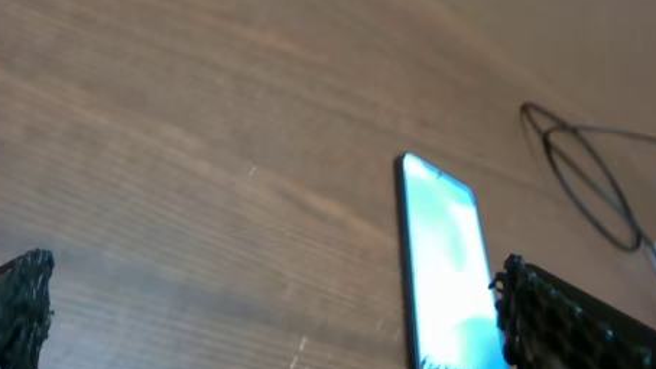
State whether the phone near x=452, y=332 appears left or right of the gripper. Right.
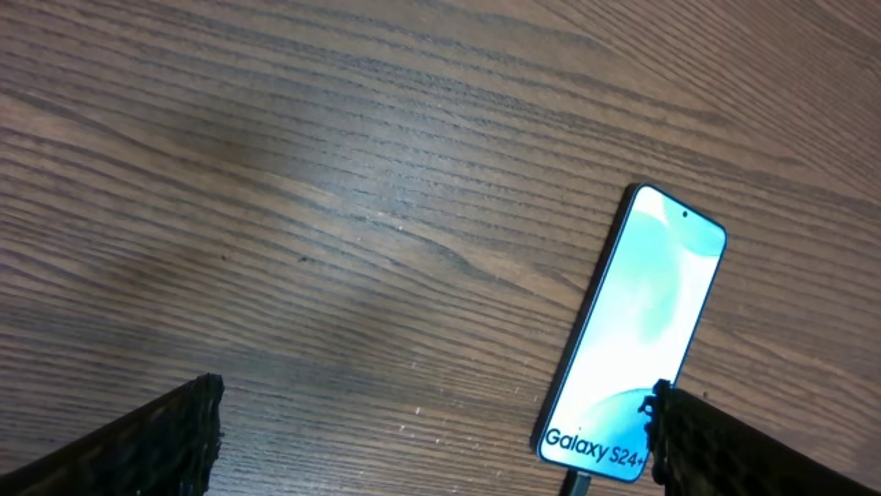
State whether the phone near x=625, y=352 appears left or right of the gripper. Right.
